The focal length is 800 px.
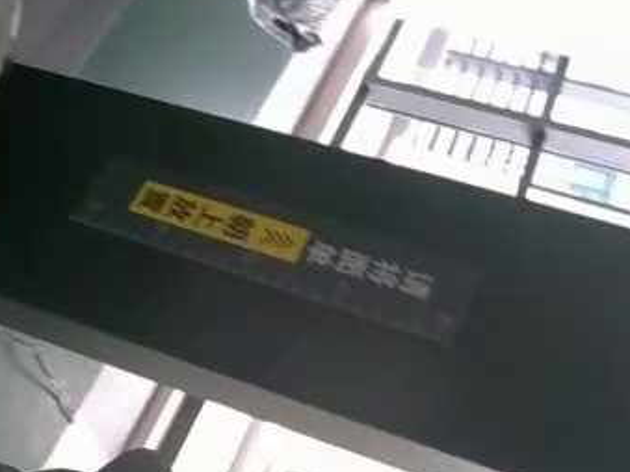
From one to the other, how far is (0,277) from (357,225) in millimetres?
183

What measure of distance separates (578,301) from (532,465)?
85mm

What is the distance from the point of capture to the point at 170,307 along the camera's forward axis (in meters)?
0.383

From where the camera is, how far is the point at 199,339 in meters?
0.371

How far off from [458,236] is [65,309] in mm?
196

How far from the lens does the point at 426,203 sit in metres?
0.414

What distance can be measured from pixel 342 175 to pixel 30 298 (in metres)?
0.172

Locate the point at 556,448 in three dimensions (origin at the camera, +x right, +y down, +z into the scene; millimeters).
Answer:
(101, 89, 336)

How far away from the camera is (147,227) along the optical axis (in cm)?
41.2

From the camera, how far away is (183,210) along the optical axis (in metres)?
0.418

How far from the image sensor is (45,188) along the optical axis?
1.409 ft

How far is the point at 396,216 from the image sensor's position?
1.346ft

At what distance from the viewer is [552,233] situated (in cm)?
40.0

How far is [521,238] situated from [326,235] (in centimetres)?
9.5

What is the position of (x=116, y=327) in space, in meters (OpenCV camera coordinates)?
(-0.096, 0.044, 0.376)

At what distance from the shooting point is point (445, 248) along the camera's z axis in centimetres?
39.7

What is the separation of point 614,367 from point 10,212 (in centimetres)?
30.9

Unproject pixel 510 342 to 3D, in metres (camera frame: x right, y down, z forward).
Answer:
(0.087, 0.049, 0.364)
